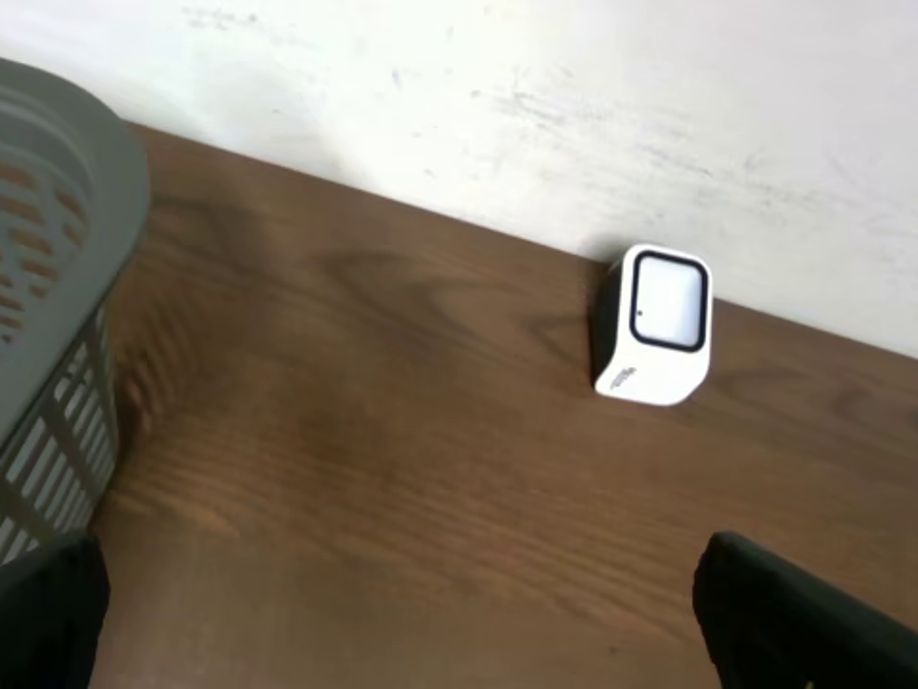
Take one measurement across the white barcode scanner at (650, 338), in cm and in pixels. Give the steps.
Actual span ≈ 13.8 cm
Edges: (646, 402), (657, 247)
Apparent span = √((657 − 646)² + (402 − 247)²) = 155 px
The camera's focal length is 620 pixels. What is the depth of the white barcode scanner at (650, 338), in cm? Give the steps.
Depth = focal length × actual span ÷ apparent span = 620 × 13.8 ÷ 155 = 55.2 cm
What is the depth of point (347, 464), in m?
0.489
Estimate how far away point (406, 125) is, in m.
0.557
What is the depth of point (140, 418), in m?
0.474
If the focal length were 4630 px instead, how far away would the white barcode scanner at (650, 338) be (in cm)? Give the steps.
Depth = focal length × actual span ÷ apparent span = 4630 × 13.8 ÷ 155 = 412.2 cm
